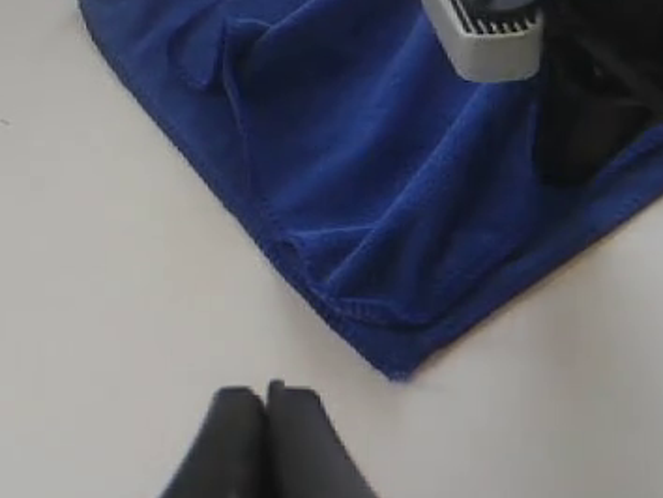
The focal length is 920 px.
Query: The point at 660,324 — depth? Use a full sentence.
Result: The point at 660,324 has a depth from the camera of 35.3 centimetres.
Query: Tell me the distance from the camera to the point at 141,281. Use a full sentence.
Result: Measured from the camera, the point at 141,281 is 38.6 centimetres away.
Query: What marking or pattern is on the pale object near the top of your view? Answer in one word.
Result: Stripes
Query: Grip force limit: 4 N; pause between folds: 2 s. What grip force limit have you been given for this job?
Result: 4 N
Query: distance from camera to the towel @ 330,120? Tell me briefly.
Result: The depth at the towel @ 330,120 is 41.7 centimetres.
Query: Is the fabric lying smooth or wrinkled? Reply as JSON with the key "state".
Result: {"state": "wrinkled"}
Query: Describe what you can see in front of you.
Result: A blue cloth lies on a plain white surface, with one corner pointing towards my dark gripper fingers. A black object and a pale object with dark slots are at the upper right, over the cloth.
